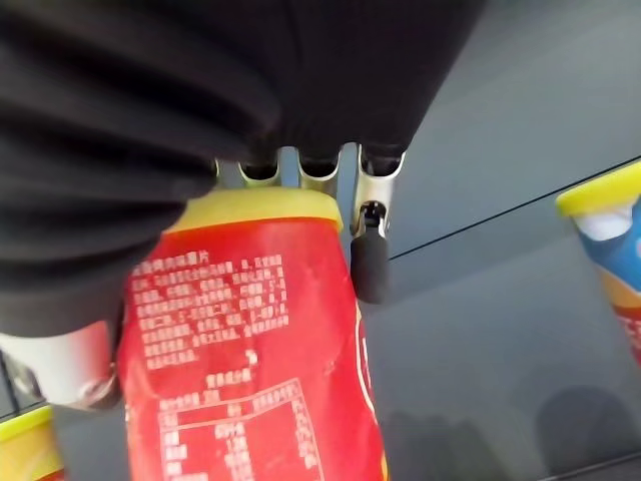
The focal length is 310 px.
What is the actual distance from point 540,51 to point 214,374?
0.35 m

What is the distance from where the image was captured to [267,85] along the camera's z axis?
0.06 meters

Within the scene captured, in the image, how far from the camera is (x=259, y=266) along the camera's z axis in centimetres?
8.2

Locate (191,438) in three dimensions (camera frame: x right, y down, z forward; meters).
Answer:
(-0.026, 0.043, 0.074)

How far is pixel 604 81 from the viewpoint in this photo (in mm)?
248

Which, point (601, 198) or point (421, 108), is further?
point (601, 198)

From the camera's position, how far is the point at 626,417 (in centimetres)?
24.1

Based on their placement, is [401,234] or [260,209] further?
[401,234]

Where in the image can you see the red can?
(251, 350)

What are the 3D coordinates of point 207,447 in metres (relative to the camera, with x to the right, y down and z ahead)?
(-0.023, 0.046, 0.075)

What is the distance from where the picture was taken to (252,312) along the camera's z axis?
0.08 metres

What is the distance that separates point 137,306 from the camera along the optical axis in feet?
0.26

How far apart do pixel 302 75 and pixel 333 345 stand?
66 mm

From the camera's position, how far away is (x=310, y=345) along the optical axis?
0.08m

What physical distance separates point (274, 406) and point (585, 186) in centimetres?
12.7

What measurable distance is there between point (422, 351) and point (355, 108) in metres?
0.26

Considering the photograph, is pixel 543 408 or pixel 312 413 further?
pixel 543 408

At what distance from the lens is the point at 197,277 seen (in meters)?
0.08
